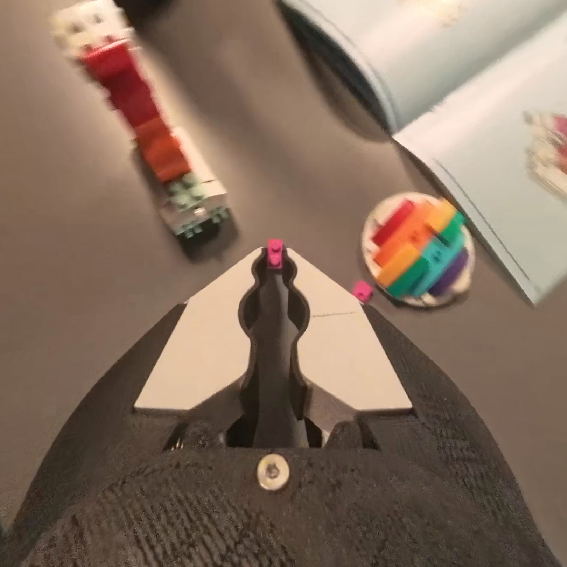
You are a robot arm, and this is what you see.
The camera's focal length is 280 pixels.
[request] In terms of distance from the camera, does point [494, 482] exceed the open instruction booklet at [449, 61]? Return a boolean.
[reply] False
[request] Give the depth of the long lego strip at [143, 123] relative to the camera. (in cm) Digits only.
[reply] 11.3
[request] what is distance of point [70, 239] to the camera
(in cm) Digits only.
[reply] 14.5
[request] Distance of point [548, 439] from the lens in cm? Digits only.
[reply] 15.8
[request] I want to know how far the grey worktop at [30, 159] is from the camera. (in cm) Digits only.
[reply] 14.8
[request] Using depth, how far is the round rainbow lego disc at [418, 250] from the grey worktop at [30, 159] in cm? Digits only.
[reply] 21.6
